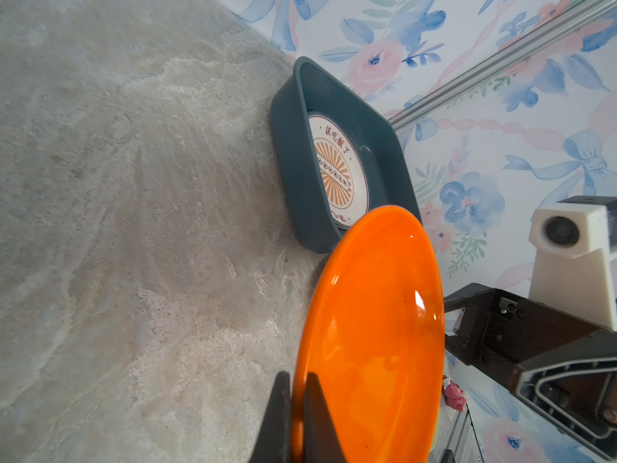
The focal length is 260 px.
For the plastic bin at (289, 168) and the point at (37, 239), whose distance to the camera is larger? the plastic bin at (289, 168)
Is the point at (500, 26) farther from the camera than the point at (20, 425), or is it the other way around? the point at (500, 26)
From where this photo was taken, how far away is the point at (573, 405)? approximately 15.8 cm
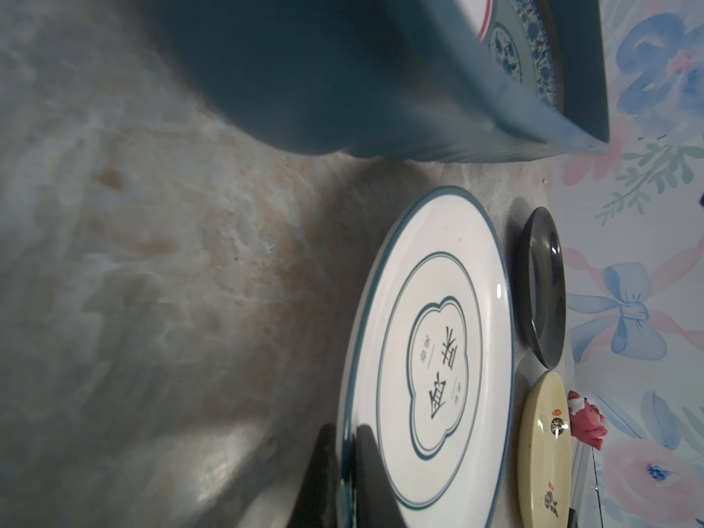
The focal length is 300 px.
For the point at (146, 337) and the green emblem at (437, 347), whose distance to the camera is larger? the green emblem at (437, 347)
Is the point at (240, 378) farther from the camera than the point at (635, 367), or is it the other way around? the point at (635, 367)
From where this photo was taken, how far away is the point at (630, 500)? approximately 50.0 cm
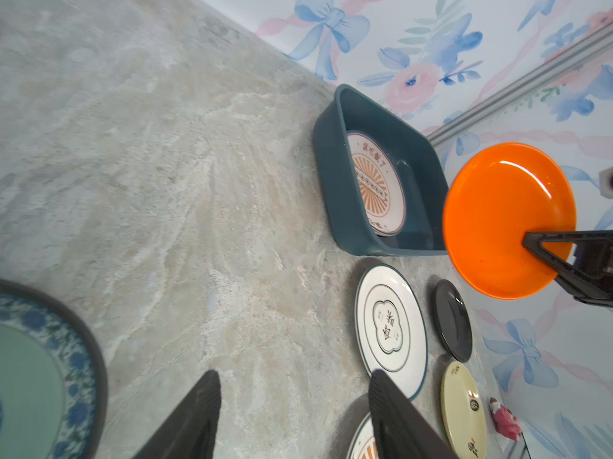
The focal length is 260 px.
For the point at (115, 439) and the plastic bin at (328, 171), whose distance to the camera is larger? the plastic bin at (328, 171)
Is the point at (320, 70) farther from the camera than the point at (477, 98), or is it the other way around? the point at (477, 98)
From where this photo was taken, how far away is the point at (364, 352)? approximately 32.6 cm
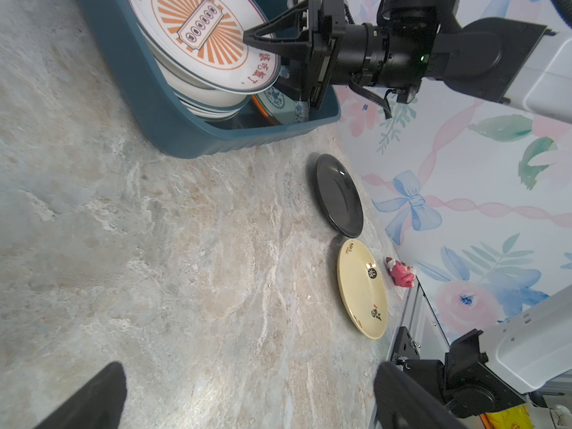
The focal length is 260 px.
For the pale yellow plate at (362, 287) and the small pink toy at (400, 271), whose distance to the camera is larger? the small pink toy
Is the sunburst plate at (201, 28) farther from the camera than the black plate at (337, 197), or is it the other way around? the black plate
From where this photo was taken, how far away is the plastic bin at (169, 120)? approximately 19.8 cm
